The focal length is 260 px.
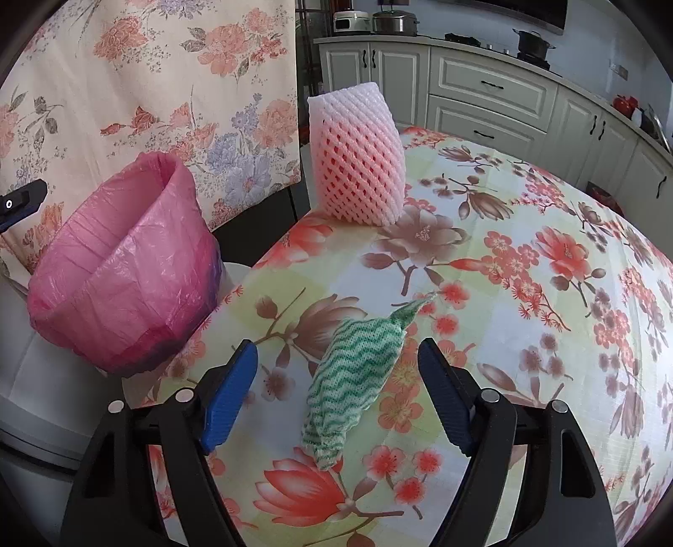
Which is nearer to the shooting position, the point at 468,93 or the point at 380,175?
the point at 380,175

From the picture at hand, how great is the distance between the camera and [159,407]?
6.6 cm

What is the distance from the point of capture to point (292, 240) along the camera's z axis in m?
0.222

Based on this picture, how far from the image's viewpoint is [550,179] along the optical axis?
0.270 meters

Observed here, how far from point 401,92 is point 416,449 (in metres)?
1.711

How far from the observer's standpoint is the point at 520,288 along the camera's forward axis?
0.171 meters

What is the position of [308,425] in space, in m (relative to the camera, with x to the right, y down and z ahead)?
(-0.016, 0.077, 0.119)

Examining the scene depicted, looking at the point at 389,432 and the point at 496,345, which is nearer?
the point at 389,432

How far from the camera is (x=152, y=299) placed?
0.528 feet

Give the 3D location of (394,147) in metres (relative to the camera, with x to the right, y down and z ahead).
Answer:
(0.042, -0.097, 0.172)

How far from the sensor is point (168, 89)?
0.834ft

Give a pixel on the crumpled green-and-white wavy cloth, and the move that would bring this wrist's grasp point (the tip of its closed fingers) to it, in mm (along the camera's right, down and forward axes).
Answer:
(353, 375), offset (6, 9, -13)

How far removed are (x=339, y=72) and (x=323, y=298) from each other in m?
1.799

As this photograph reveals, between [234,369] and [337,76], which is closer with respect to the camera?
[234,369]

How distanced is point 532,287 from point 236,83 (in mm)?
544

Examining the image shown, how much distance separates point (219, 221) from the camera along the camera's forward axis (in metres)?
0.477

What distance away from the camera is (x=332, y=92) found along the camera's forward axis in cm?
15.0

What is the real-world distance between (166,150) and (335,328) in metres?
0.389
